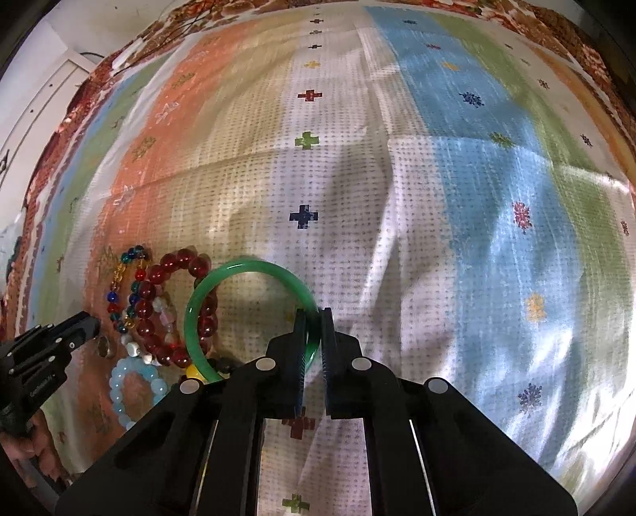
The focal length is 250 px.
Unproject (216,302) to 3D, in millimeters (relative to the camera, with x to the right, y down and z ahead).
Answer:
(-58, 24, 132)

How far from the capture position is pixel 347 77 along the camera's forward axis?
6.73 inches

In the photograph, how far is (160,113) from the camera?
0.217m

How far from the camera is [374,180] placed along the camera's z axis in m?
0.135

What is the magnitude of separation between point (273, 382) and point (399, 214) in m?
0.104

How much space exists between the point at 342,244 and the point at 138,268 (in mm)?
147

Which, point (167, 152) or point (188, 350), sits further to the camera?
point (167, 152)

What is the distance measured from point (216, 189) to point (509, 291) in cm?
19.6

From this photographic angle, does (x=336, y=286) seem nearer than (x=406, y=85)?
Yes

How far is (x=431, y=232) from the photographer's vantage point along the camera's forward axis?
121 mm

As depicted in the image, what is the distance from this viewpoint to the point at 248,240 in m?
0.139

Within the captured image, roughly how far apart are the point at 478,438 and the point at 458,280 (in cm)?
8.6

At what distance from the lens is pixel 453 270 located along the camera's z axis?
11.4 cm

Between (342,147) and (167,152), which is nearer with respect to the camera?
(342,147)

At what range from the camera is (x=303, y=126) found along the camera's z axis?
15.8 centimetres

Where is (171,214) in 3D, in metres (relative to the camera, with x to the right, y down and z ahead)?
(-0.110, -0.035, 0.159)

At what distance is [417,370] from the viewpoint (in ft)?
0.343

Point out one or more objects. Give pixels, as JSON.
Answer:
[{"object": "green bangle", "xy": [247, 266]}, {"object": "red bead bracelet", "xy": [158, 305]}]
